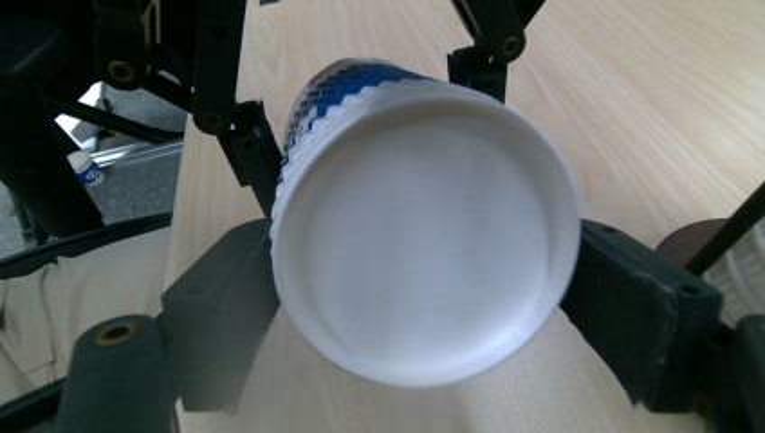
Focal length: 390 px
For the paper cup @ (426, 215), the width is five centimetres.
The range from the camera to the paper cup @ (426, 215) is seven centimetres.
